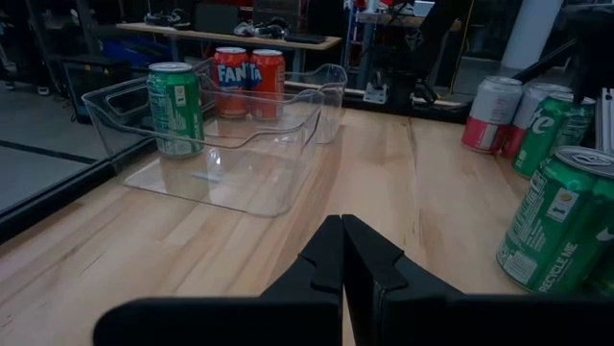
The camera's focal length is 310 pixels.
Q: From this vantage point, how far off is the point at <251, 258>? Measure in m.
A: 0.296
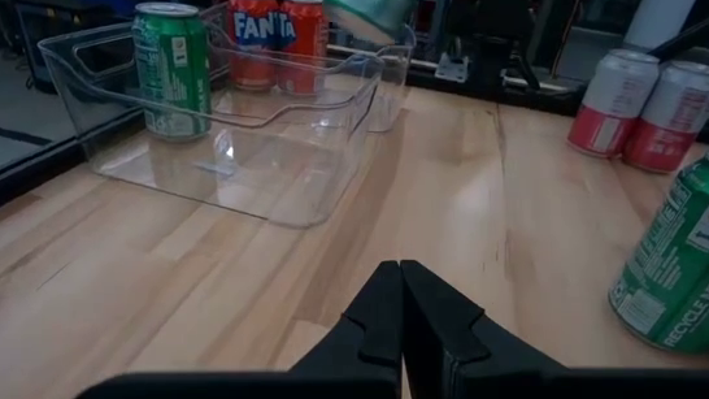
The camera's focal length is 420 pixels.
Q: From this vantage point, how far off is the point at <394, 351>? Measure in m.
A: 0.062
